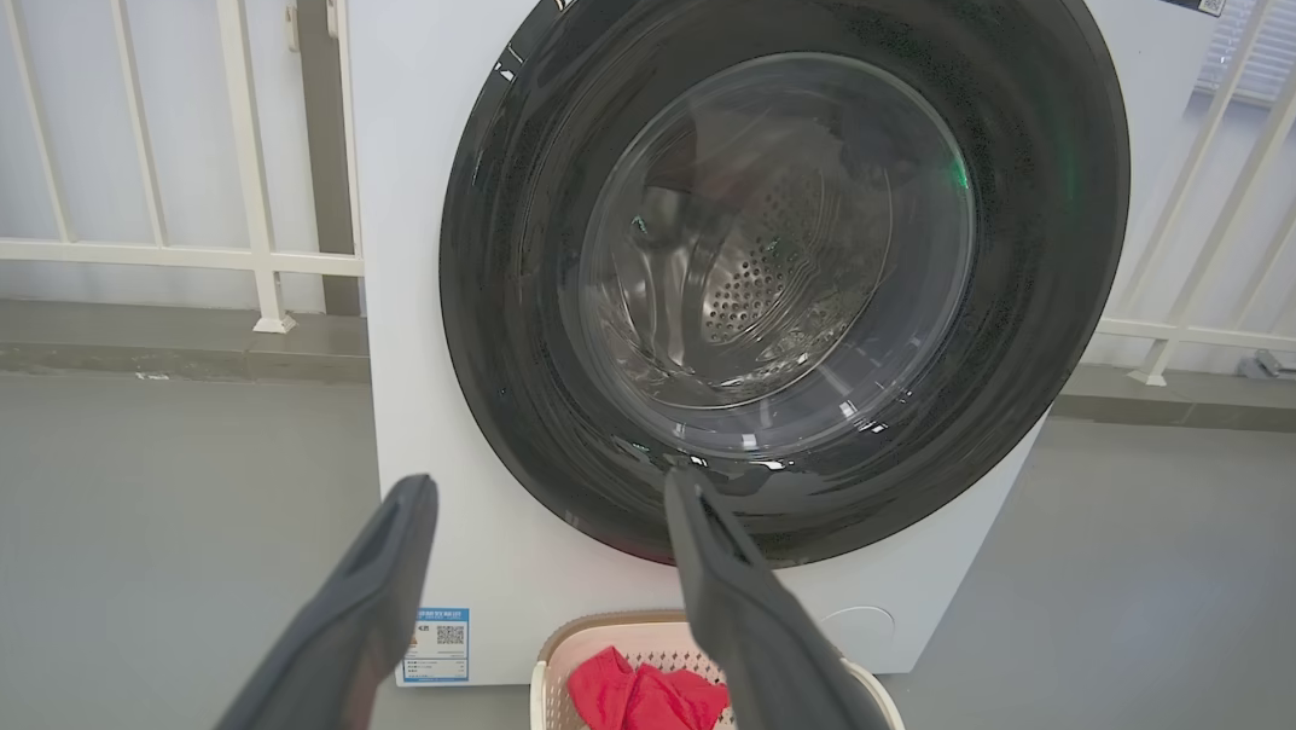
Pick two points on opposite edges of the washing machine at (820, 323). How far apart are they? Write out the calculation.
True size ≈ 51.1 cm
Edge pixels: (368, 323), (1094, 323)
Size in pixels = 1094 − 368 = 726 px
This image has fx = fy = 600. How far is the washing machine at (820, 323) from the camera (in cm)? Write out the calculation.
Depth = focal length × true size / size in pixels = 600 × 51.1 / 726 = 42.2 cm
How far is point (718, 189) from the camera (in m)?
0.428
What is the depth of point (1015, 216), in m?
0.391
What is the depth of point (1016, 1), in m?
0.323
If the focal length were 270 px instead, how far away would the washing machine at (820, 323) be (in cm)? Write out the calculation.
Depth = focal length × true size / size in pixels = 270 × 51.1 / 726 = 19.0 cm
